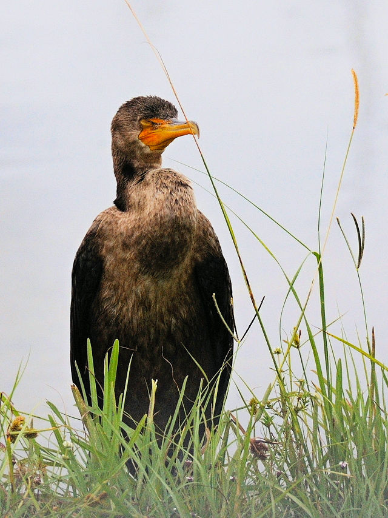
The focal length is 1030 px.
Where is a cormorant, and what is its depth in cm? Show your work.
Position in the image: (153, 275)
Edges: (143, 98), (160, 428)
Size in the image = √((160 - 143)² + (428 - 98)²) = 330 px
True size ≈ 47.0 cm
Depth = focal length × true size / size in the image = 1030 × 47.0 / 330 = 146.7 cm
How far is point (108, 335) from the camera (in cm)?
147.3
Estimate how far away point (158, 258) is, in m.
1.418
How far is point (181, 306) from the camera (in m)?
1.468
